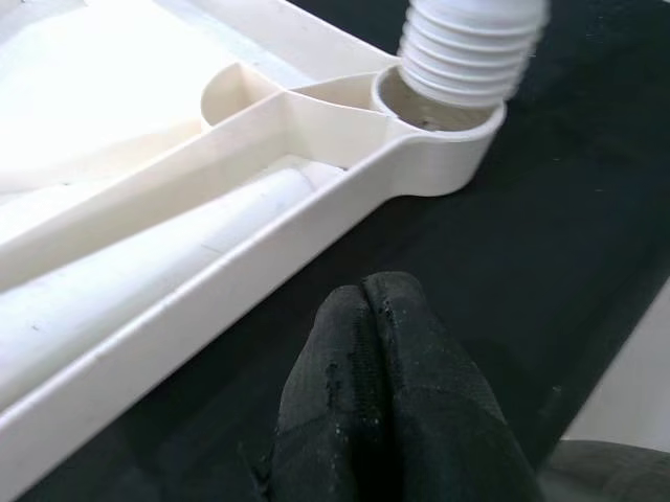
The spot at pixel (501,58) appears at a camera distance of 15.6 centimetres.
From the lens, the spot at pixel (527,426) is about 15.6 centimetres away.
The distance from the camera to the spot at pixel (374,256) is 18.8 centimetres.
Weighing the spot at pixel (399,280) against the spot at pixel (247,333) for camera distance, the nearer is the spot at pixel (399,280).
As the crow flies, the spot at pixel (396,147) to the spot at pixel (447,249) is 5.3 centimetres.
